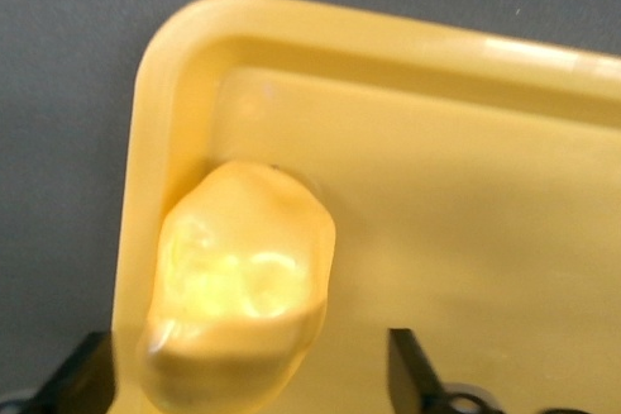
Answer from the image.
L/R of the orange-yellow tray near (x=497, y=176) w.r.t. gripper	right
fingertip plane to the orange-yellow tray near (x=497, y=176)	5cm
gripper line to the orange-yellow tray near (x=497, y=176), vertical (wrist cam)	up 6cm
